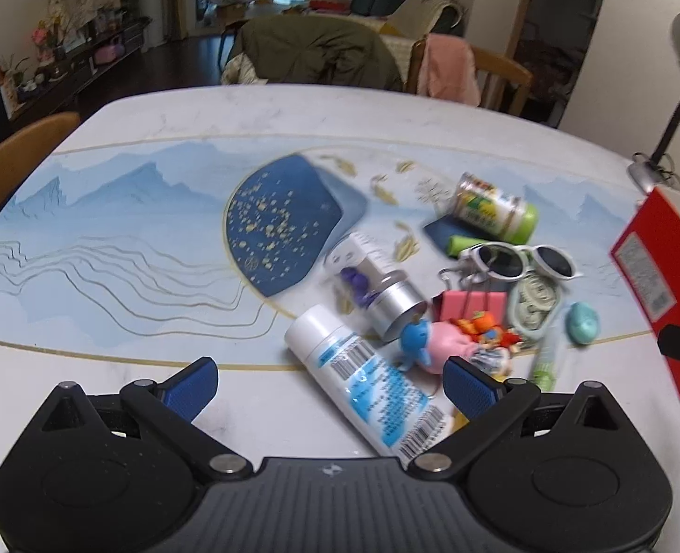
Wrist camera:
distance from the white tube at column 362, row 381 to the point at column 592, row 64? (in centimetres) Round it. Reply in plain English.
The estimated distance from the point at column 592, row 64 to the white tube at column 362, row 381 is 131 centimetres.

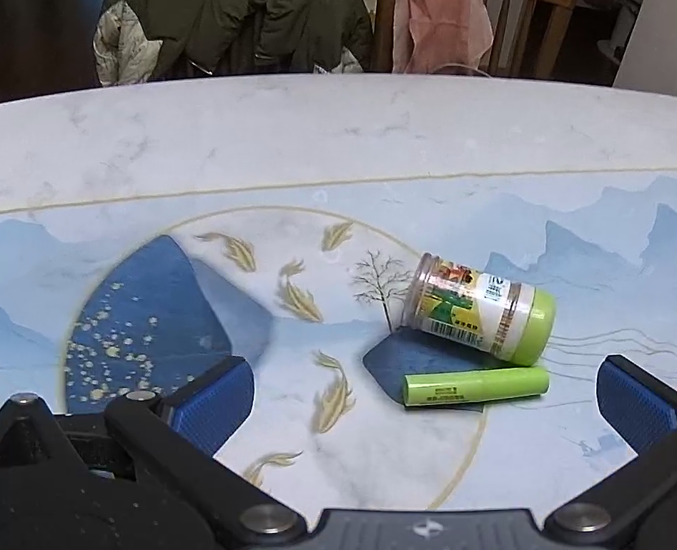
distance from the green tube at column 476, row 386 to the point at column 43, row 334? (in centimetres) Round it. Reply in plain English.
The estimated distance from the point at column 43, row 334 to the green tube at column 476, row 386 is 25 centimetres.

